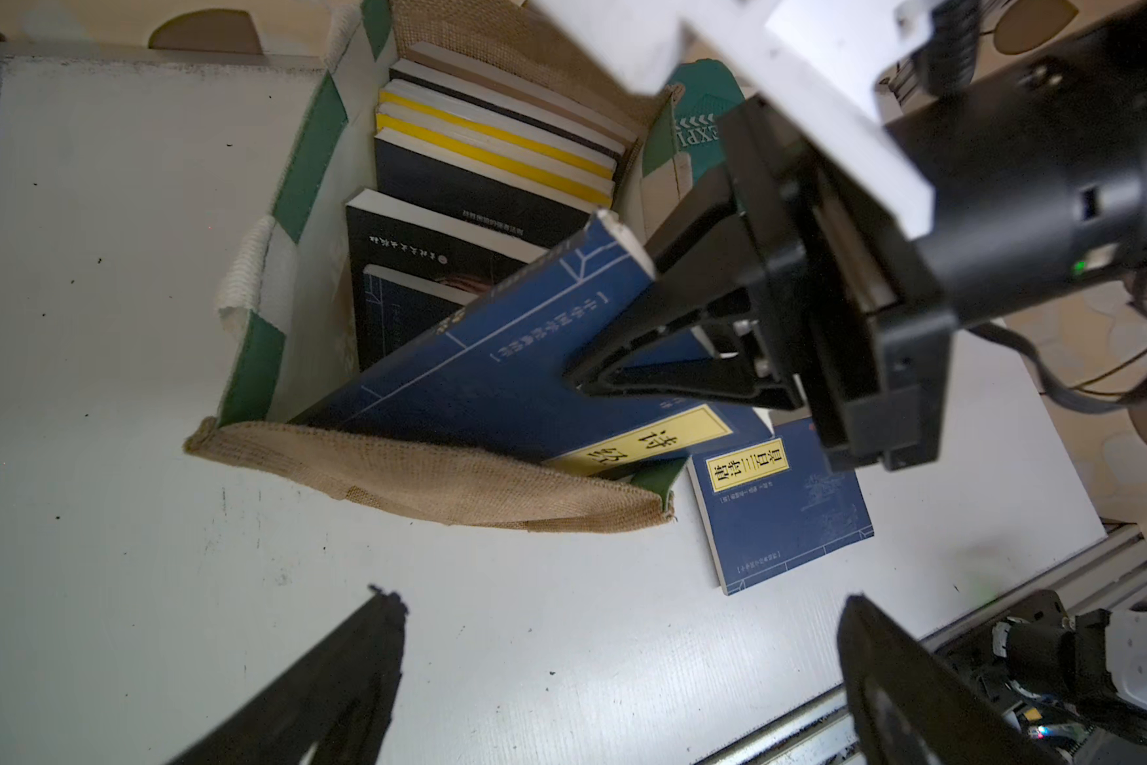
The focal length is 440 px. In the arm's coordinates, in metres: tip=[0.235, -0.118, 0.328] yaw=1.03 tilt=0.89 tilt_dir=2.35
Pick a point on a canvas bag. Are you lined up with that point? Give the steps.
Canvas bag: at (285, 299)
Where the gripper would land if lowered vertically: (512, 576)
Offset right in the picture ≈ -0.122 m
Offset up in the picture ≈ 0.110 m
Picture right, in the arm's axes = (cos(yaw), sin(yaw)) = (cos(1.03), sin(1.03)) = (0.515, 0.857)
Picture up, in the arm's axes = (-sin(yaw), cos(yaw)) = (-0.857, 0.515)
Move = offset right × picture right + offset up × picture up = -0.122 × (0.515, 0.857) + 0.110 × (-0.857, 0.515) = (-0.157, -0.048) m
Target = tip + move = (0.235, -0.118) + (-0.157, -0.048) = (0.078, -0.166) m
Distance to move = √((-0.157)² + (-0.048)²) = 0.164 m
Lined up (within 0.02 m)? 0.164 ≥ 0.02, so no
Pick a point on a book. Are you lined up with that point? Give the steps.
Book: at (782, 509)
Where the gripper would land if lowered vertically: (512, 576)
Offset right in the picture ≈ 0.254 m
Offset up in the picture ≈ 0.055 m
Picture right, in the arm's axes = (cos(yaw), sin(yaw)) = (cos(1.03), sin(1.03)) = (0.515, 0.857)
Picture up, in the arm's axes = (-sin(yaw), cos(yaw)) = (-0.857, 0.515)
Move = offset right × picture right + offset up × picture up = 0.254 × (0.515, 0.857) + 0.055 × (-0.857, 0.515) = (0.084, 0.246) m
Target = tip + move = (0.235, -0.118) + (0.084, 0.246) = (0.319, 0.128) m
Distance to move = √(0.084² + 0.246²) = 0.260 m
Lined up (within 0.02 m)? 0.260 ≥ 0.02, so no
